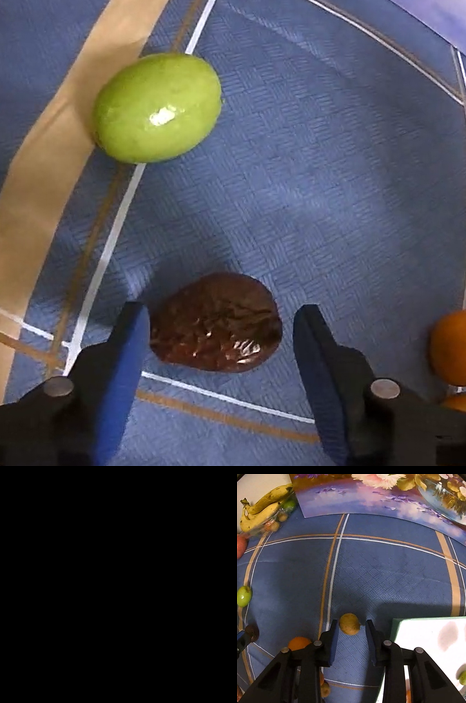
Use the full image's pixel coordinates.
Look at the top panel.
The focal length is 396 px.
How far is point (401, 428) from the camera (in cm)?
6.2
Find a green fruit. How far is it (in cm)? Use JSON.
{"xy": [156, 107], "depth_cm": 13.0}
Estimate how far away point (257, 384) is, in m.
0.142
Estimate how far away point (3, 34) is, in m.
0.148
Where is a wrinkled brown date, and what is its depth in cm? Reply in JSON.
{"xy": [214, 331], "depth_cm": 12.0}
